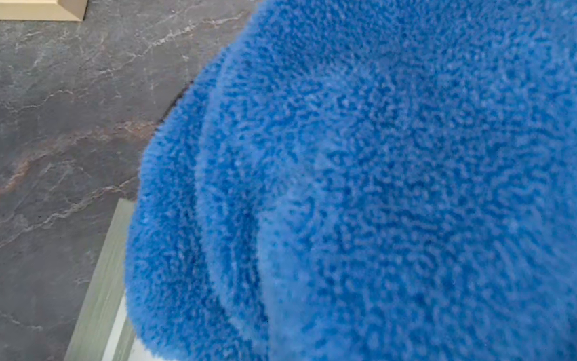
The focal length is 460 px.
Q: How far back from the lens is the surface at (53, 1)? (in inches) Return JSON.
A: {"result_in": 11.2}
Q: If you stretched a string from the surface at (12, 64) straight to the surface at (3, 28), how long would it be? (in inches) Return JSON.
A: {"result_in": 1.1}
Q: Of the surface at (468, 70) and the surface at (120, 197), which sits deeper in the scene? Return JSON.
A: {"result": "surface at (120, 197)"}
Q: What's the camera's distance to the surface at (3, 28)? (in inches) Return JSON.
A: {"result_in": 12.6}
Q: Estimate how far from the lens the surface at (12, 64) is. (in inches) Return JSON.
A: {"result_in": 12.3}
